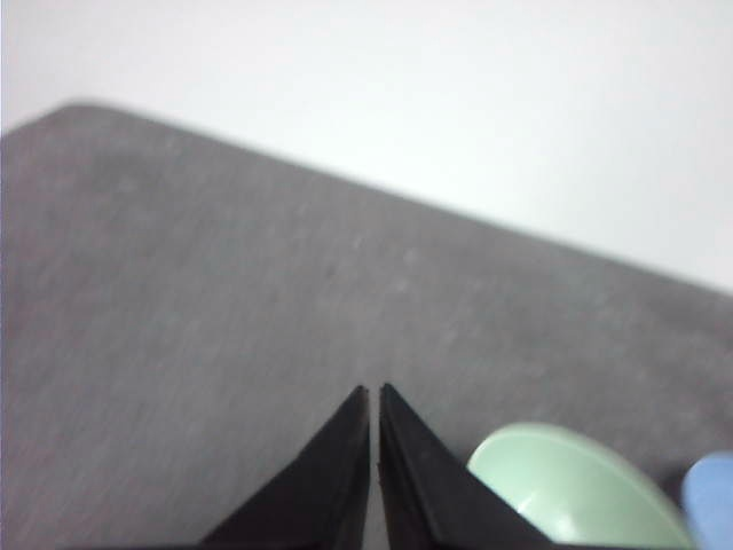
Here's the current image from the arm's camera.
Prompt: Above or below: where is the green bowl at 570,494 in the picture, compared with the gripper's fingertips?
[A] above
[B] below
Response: [B] below

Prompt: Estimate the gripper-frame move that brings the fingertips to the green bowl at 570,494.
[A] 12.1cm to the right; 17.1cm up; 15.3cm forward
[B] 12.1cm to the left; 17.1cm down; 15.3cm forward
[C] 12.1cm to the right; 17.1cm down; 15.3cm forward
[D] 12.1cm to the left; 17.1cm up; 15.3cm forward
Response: [C] 12.1cm to the right; 17.1cm down; 15.3cm forward

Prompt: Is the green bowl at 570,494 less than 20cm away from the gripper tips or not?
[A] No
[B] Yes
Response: [A] No

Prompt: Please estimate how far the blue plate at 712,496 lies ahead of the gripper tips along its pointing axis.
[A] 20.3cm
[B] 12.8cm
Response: [A] 20.3cm

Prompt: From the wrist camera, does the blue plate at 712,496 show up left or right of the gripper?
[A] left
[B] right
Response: [B] right

